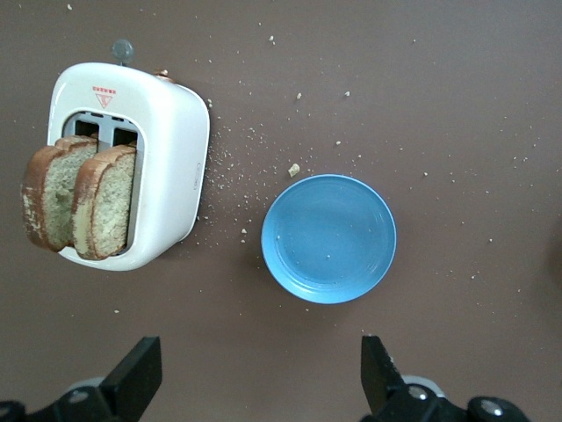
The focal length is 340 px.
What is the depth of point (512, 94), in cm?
46.9
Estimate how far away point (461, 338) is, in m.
0.548
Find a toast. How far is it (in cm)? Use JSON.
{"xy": [49, 178], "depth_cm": 29.8}
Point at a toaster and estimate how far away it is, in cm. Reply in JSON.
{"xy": [126, 105], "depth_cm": 33.9}
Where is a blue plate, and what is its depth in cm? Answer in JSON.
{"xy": [328, 232], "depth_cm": 51.7}
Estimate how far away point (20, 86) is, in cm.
49.9
